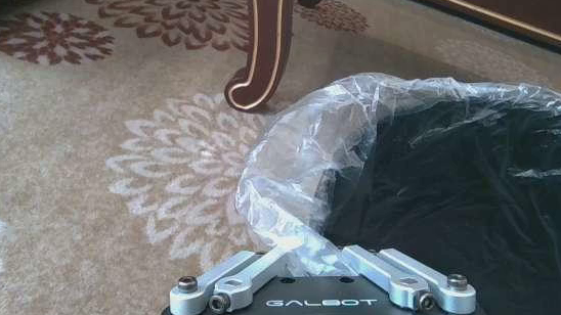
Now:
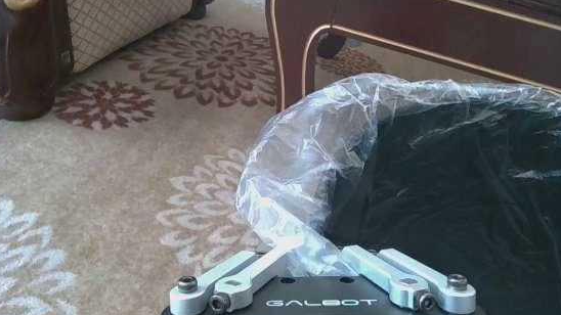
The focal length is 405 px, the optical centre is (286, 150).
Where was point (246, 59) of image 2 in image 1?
[220, 2]
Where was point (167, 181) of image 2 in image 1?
[122, 124]
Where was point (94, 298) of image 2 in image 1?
[25, 249]
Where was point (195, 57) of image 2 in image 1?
out of view
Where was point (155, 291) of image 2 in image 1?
[99, 244]
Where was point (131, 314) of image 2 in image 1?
[69, 268]
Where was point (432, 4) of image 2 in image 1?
out of view
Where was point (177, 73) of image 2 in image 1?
[141, 10]
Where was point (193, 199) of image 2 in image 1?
[151, 145]
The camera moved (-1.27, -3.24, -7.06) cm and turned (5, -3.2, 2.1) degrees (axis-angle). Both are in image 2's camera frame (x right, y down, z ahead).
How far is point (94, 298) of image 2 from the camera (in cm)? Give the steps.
Same point in image 1: (25, 249)
Lens distortion: small
With the camera's turn undone = (25, 249) rotated by (-5, 3.2, -2.1) degrees = (54, 292)
Disparity in x = 54 - 94 = -40 px
Pixels from centre = 54 - 286 = -232 px
Depth = (focal length * move right - pixels from centre * move ahead) / disparity = (405 * (-1.27) - (-232) * (-7.06)) / (-40) = (-514.35 - 1637.92) / (-40) = -2152.27 / (-40) = 53.8 cm
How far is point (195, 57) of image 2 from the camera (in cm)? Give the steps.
Same point in image 1: out of view, so can't triangulate
Depth by eye ≈ 120.6 cm
